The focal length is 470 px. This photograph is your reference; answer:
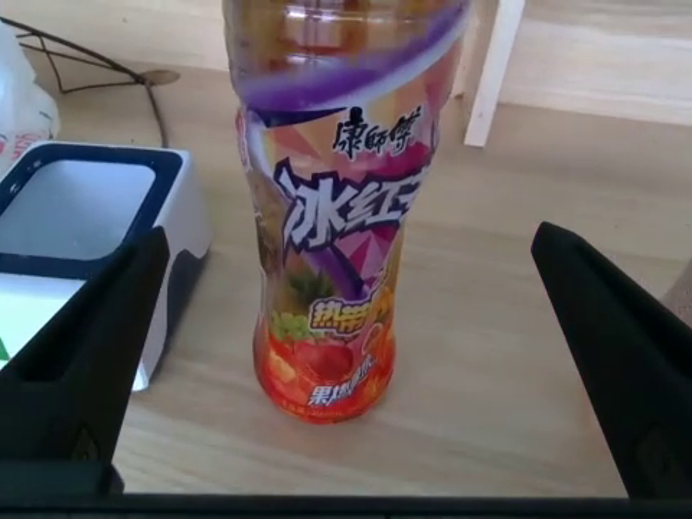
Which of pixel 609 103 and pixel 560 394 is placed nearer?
pixel 560 394

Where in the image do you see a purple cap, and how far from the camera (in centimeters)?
(351,72), 9.9 centimeters

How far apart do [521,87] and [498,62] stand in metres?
0.109

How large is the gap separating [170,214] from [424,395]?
5.87 inches

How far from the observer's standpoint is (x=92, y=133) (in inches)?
15.77

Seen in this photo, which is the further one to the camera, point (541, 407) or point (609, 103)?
point (609, 103)

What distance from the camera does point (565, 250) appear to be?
0.110 meters

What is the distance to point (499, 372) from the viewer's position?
0.780ft

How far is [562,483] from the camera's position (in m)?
0.199

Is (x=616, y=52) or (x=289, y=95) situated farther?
(x=616, y=52)

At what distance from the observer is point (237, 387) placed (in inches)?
8.69

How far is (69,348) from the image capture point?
8.0 centimetres

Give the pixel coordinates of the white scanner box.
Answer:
(61, 260)

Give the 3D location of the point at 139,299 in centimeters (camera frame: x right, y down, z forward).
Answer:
(-4.4, 0.8, 9.8)

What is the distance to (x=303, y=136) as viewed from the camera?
0.359 feet

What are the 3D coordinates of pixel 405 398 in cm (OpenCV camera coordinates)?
(2.8, 6.6, 22.4)

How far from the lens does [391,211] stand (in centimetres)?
13.0

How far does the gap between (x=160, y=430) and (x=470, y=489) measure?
134 millimetres

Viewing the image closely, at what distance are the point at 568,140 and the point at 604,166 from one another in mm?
44
